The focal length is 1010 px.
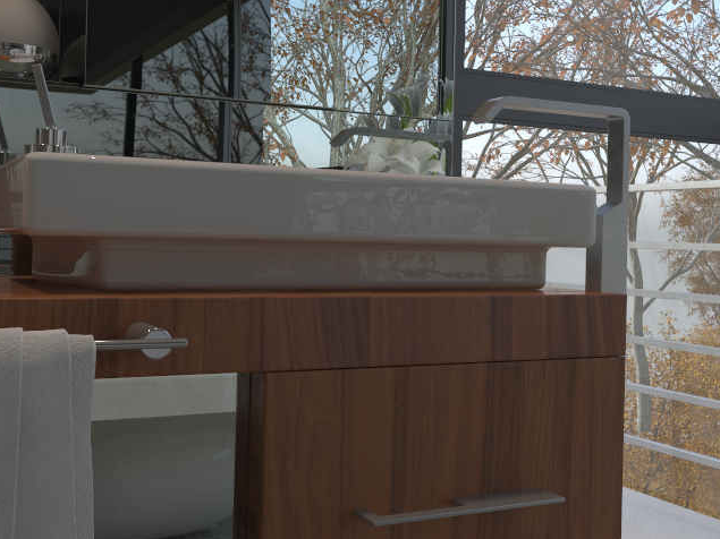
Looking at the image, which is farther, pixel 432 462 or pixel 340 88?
pixel 340 88

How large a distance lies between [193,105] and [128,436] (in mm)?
614

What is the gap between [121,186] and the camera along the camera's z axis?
1102 millimetres

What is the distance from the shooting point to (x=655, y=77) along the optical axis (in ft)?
44.1

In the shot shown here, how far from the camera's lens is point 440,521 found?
122cm

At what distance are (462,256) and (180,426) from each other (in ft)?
1.44

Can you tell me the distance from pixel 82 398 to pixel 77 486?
80 mm

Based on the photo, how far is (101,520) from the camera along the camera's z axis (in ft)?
3.60

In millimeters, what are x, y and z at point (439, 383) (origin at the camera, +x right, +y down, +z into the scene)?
(96, 137, 1212)

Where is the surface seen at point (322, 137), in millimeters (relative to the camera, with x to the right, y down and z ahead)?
(-60, -215, 1637)

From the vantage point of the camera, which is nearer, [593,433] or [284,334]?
[284,334]

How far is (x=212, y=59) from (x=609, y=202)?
66cm

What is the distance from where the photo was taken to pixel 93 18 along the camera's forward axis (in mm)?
1460

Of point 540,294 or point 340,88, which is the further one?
point 340,88

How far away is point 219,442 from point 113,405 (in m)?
0.13

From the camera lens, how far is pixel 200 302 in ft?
3.55

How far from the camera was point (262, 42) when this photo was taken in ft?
5.15

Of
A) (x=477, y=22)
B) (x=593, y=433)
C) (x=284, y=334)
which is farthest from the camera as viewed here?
(x=477, y=22)

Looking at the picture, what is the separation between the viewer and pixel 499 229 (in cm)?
131

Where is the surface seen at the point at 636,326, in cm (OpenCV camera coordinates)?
(866, 180, 3105)

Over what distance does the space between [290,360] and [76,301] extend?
0.79 ft

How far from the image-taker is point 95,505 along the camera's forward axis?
3.59 ft

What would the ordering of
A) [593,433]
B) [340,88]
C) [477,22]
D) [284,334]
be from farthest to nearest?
[477,22], [340,88], [593,433], [284,334]
